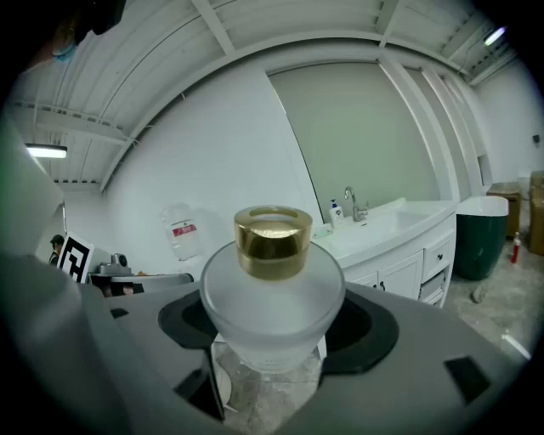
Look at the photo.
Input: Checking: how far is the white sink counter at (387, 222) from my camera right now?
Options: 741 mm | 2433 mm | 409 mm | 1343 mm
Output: 741 mm
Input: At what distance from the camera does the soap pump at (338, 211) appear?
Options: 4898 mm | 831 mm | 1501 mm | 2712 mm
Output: 831 mm
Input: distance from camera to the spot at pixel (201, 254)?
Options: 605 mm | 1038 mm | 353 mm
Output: 1038 mm
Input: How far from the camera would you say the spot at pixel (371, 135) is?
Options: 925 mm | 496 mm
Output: 925 mm
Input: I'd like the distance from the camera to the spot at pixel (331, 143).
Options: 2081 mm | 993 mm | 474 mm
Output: 993 mm
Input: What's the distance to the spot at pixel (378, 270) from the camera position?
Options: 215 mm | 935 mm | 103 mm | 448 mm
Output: 448 mm
